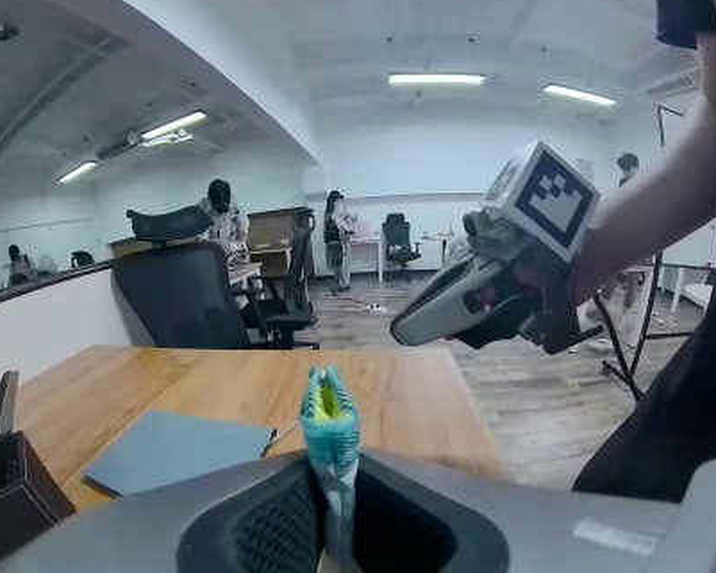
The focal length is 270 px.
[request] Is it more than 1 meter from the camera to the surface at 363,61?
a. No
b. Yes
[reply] b
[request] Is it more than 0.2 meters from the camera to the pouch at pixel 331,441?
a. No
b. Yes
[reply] a
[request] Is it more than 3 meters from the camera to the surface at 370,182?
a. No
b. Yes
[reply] b
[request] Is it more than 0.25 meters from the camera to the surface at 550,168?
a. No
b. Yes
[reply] a
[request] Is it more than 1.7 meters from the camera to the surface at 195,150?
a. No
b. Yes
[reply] b
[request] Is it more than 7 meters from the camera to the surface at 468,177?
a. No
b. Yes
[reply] a
